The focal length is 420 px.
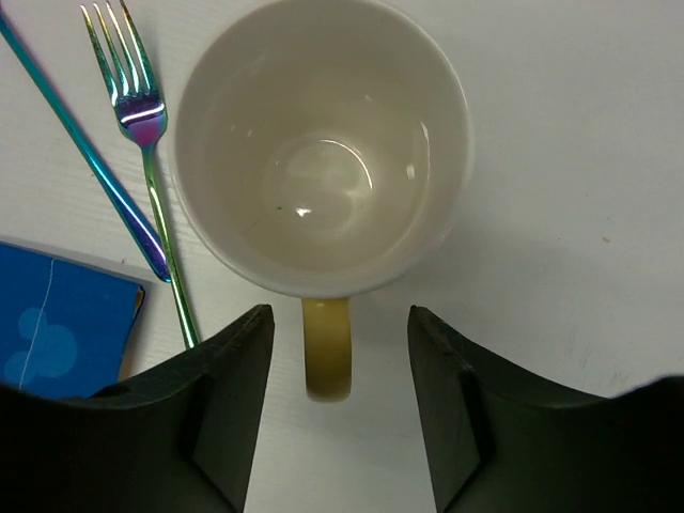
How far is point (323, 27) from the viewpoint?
0.365ft

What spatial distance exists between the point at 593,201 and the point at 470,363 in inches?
6.79

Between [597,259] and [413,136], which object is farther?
[597,259]

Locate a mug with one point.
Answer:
(321, 150)

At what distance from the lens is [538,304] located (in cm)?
21.7

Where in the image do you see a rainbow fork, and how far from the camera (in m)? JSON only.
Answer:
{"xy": [143, 118], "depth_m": 0.201}

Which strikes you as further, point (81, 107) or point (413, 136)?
point (81, 107)

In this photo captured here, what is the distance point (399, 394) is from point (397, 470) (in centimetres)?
4.0

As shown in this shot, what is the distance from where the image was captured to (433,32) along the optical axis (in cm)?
20.9

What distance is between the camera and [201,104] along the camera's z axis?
0.360 ft

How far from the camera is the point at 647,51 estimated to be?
0.21 m

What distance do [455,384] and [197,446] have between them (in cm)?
4.9

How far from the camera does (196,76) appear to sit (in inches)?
4.18

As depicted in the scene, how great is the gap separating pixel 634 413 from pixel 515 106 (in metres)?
0.21

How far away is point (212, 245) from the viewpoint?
0.348ft

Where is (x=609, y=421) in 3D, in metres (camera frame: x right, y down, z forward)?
(0.026, 0.016, 0.040)

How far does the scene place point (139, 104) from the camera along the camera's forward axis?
0.659ft

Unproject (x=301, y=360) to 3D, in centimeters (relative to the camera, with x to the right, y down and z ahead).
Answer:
(-1.8, 5.3, 21.2)

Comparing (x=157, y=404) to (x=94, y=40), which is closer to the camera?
(x=157, y=404)
